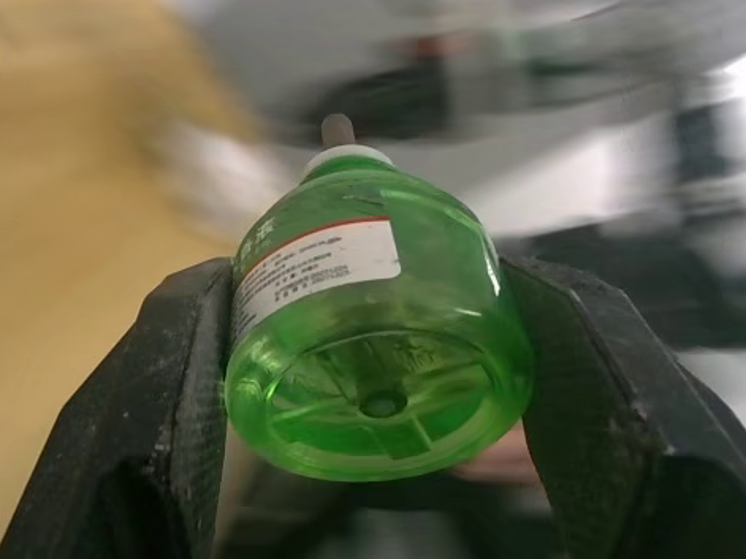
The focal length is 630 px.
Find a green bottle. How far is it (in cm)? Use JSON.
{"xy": [368, 331], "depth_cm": 7.5}
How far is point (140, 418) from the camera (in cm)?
6.1
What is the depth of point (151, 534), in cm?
6.1
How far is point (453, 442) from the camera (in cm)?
8.8
